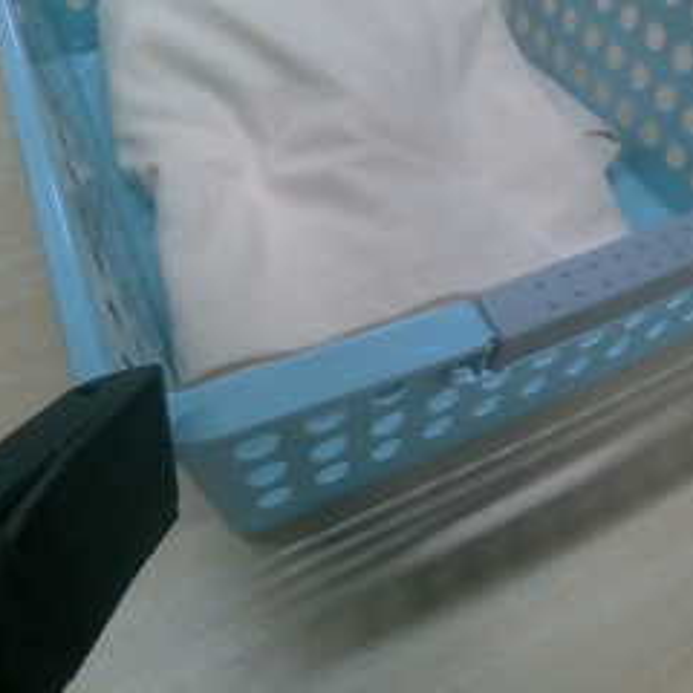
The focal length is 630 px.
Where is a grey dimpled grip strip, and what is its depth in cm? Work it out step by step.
Position in the image: (607, 281)
Opposite edges: (631, 237), (657, 298)
Apparent size = √((657 − 631)² + (298 − 237)²) = 66 px
True size ≈ 1.3 cm
Distance = focal length × true size ÷ apparent size = 630 × 1.3 ÷ 66 = 12.4 cm
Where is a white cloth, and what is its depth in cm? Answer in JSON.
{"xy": [365, 166], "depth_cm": 21.5}
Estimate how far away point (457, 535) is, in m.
0.174
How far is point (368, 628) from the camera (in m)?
0.159
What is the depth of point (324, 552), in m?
0.170
